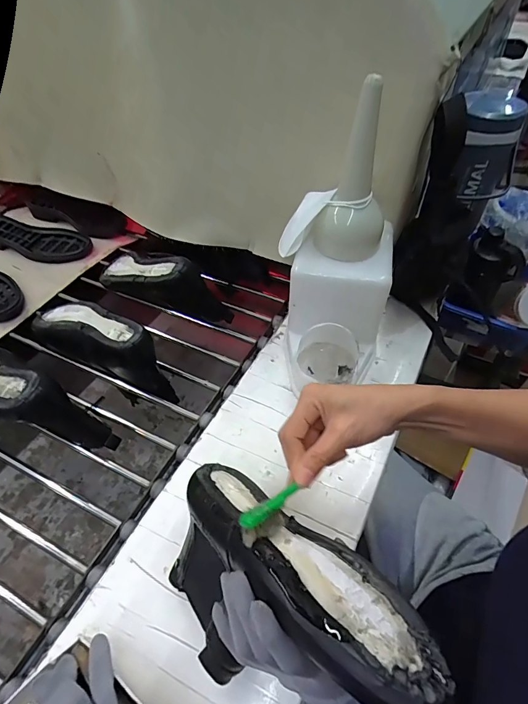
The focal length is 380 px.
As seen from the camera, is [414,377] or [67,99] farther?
[67,99]

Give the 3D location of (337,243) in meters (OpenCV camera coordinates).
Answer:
(0.100, -0.148, 0.518)

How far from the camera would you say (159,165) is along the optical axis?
0.702 m

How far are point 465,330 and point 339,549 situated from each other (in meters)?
0.766

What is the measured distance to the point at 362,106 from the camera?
434 mm

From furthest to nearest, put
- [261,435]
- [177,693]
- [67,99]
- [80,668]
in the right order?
1. [67,99]
2. [261,435]
3. [177,693]
4. [80,668]

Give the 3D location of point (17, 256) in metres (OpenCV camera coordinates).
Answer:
(-0.543, -0.210, 0.839)

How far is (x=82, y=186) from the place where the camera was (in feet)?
2.739

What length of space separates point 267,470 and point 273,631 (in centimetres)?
25.3

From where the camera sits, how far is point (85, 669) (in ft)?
1.060

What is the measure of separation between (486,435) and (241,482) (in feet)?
0.762

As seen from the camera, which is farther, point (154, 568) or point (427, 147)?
point (427, 147)

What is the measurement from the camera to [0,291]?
2.481ft

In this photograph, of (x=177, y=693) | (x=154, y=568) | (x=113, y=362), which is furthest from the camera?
(x=113, y=362)

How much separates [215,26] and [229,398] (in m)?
0.492

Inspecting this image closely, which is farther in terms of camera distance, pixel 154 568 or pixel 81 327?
pixel 81 327

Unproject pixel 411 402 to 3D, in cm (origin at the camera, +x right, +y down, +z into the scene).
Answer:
(12.6, 4.3, 32.7)

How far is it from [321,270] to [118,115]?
1.643 ft

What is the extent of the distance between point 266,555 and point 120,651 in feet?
0.779

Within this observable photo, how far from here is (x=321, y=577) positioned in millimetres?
258

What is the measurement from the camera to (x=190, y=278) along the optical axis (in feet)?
2.072

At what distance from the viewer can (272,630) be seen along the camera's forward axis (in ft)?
0.786

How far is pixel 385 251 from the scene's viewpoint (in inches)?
20.56
